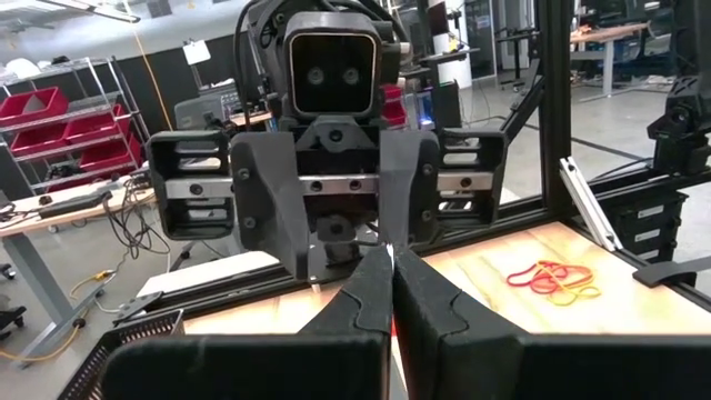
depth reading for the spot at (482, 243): 58 centimetres
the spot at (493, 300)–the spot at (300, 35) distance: 41 centimetres
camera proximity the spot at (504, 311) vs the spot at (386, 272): The spot at (386, 272)
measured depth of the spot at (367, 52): 18 centimetres
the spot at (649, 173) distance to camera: 64 centimetres
